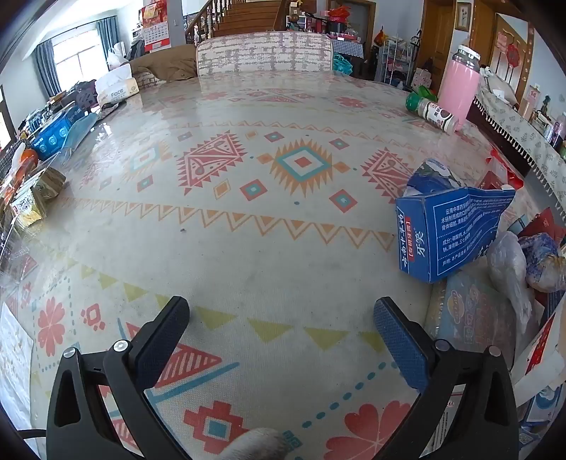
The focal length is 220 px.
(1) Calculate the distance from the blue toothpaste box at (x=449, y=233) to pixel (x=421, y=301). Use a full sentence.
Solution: Pixel (x=421, y=301) lies at a distance from the blue toothpaste box at (x=449, y=233) of about 2.0 inches.
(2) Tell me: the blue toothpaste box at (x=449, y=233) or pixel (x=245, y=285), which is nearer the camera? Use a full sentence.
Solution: The blue toothpaste box at (x=449, y=233) and pixel (x=245, y=285) differ in depth, and the closer of them is the blue toothpaste box at (x=449, y=233).
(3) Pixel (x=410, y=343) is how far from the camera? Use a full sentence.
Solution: The z-distance from the camera to pixel (x=410, y=343) is 2.6 inches.
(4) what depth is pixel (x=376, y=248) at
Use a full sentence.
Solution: The estimated depth of pixel (x=376, y=248) from the camera is 5.4 inches.
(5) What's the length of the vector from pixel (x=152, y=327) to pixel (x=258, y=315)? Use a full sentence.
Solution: From pixel (x=152, y=327) to pixel (x=258, y=315) it is 2.2 inches.
